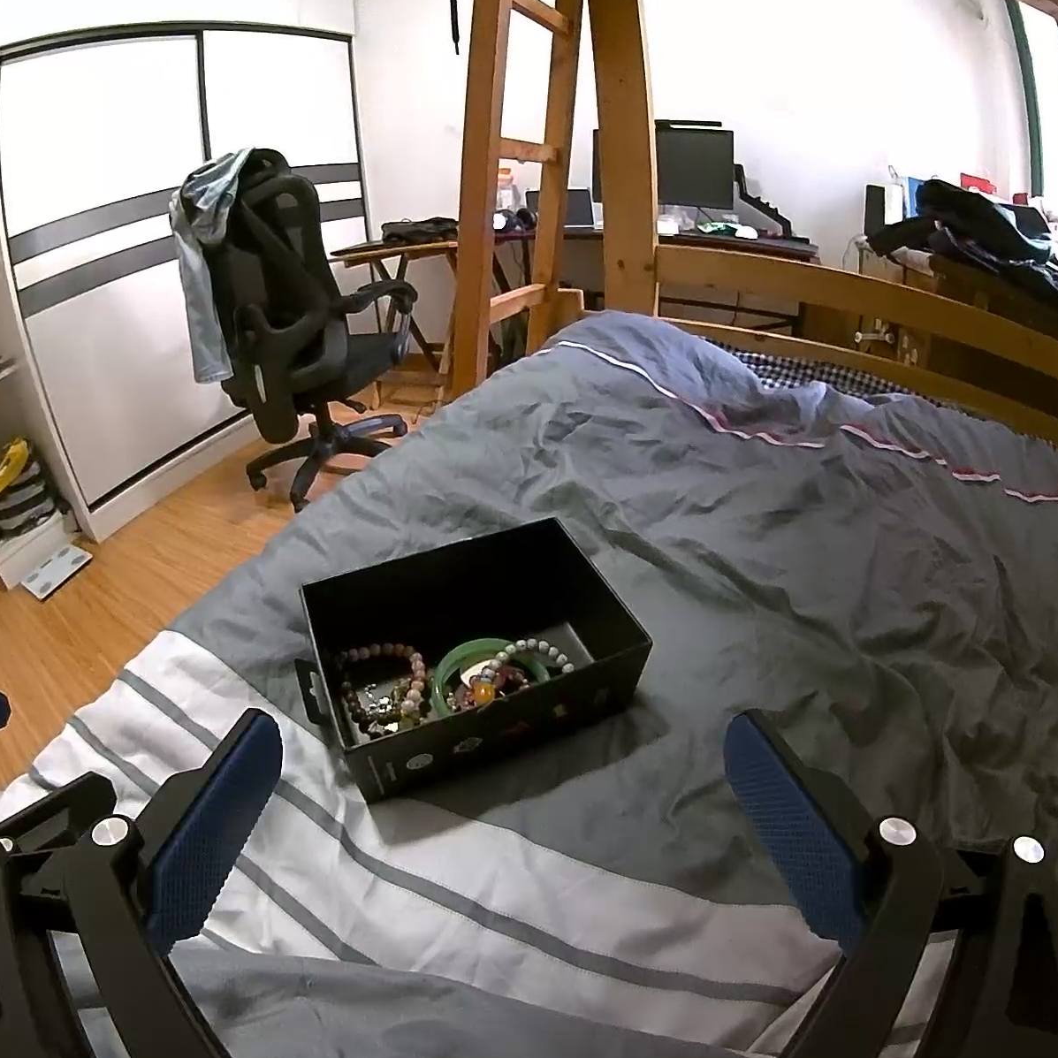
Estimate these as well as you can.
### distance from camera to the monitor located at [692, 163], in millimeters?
approx. 1446 mm

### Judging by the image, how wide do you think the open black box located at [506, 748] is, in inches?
approx. 5.2 in

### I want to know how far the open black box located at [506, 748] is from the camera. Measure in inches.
approx. 11.5 in

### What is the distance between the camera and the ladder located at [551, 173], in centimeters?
approx. 78.0 cm

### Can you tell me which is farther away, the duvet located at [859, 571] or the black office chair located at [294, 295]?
the black office chair

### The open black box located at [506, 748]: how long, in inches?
approx. 7.6 in

